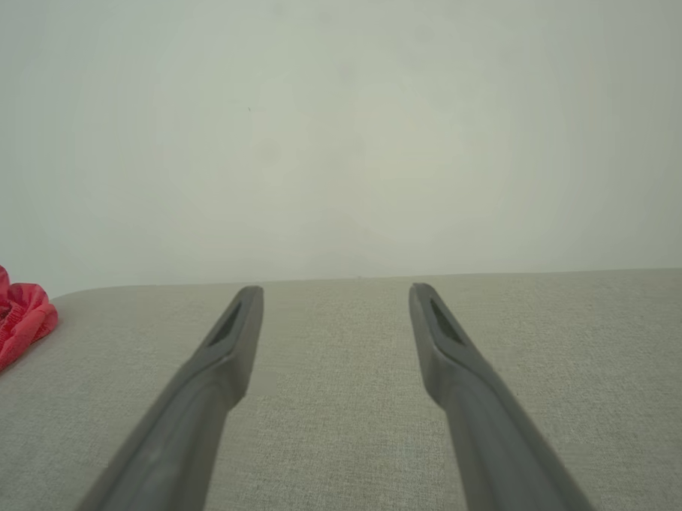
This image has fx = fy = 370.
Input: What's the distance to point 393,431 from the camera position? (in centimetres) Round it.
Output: about 24 cm
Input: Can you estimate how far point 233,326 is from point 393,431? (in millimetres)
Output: about 190 mm
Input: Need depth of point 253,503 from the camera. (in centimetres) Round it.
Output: about 21 cm
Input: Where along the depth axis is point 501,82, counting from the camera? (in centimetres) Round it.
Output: about 53 cm
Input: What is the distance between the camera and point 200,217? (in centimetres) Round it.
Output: about 74 cm
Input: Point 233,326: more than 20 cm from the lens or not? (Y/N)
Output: N
